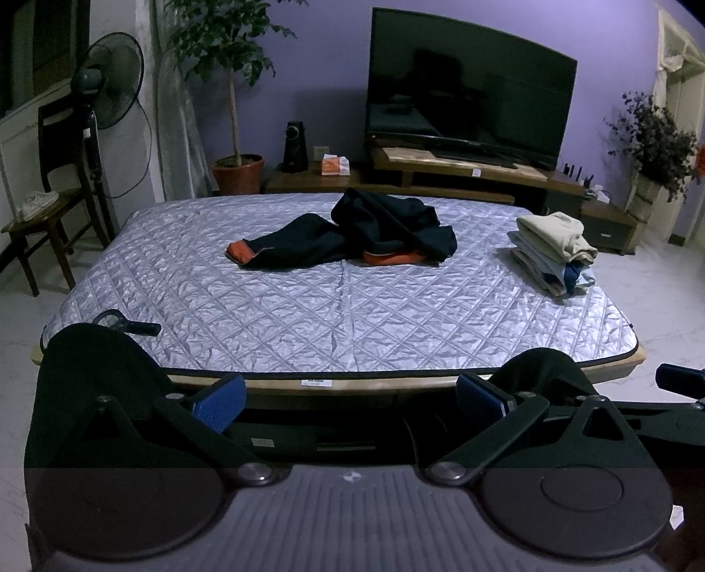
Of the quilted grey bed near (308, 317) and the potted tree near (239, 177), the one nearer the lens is the quilted grey bed.
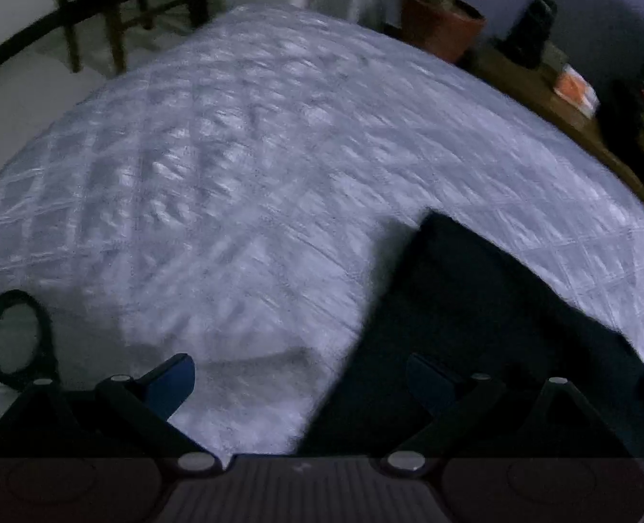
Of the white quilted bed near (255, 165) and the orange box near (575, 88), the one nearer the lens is the white quilted bed.
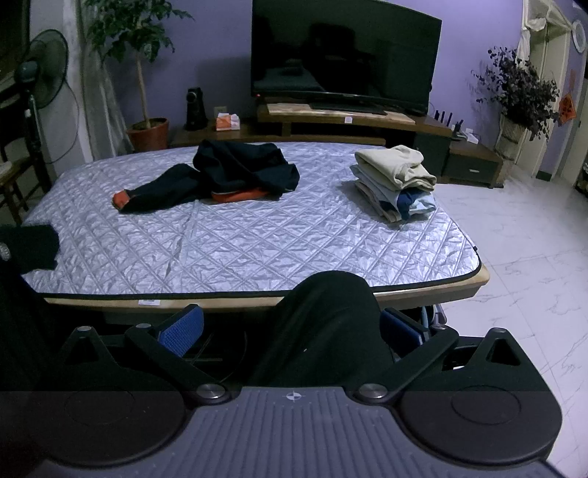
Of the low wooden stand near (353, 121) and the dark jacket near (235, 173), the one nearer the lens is the dark jacket.
